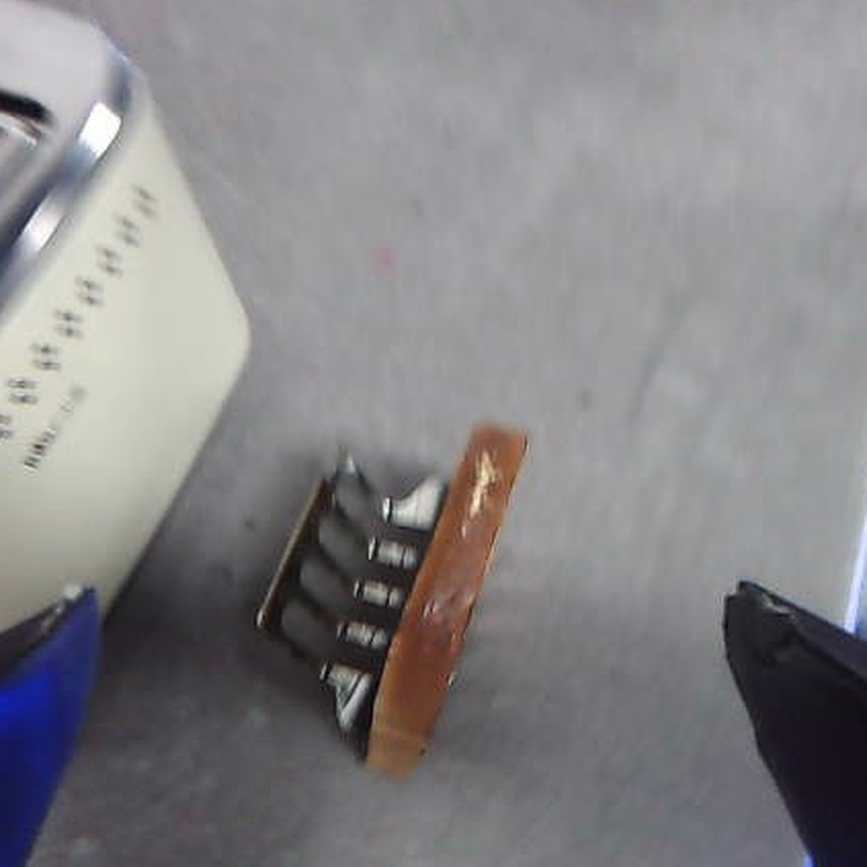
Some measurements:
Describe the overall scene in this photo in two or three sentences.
A brown, slab-like object with a row of short silvery pieces and a dark slotted part beside it rests on a mottled grey surface. At the upper left is part of a cream-coloured appliance with shiny metal trim and a slot in its top, which looks like a toaster. The tips of two gripper fingers reach in from the lower left and lower right.
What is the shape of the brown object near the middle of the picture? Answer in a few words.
A long, narrow slab
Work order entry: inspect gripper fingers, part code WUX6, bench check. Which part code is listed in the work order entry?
The part code listed is WUX6.
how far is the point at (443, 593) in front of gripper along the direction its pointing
Still 0.13 m.
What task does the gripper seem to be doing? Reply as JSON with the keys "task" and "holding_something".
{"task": "approaching the brown object, perhaps to pick it up", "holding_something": false}
